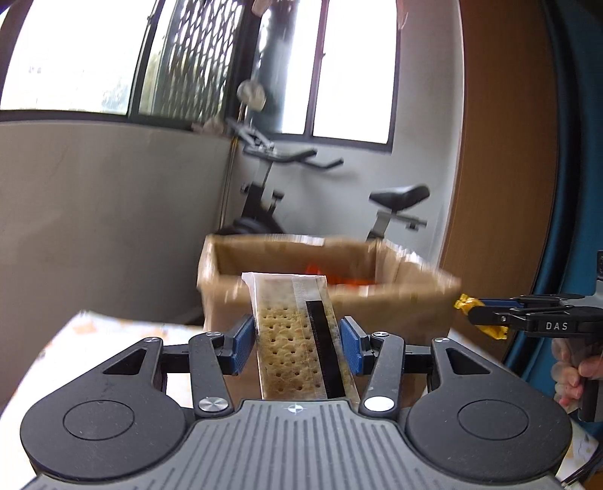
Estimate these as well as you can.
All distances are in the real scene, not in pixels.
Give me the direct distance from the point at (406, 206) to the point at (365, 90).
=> 83.4 cm
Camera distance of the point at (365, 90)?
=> 133.9 cm
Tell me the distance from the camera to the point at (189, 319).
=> 150.9 cm
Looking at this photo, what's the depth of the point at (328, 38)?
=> 133.9 cm
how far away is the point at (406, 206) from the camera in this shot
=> 94.7 cm
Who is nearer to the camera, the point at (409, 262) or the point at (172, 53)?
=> The point at (409, 262)
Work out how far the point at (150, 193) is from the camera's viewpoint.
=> 111.5 cm
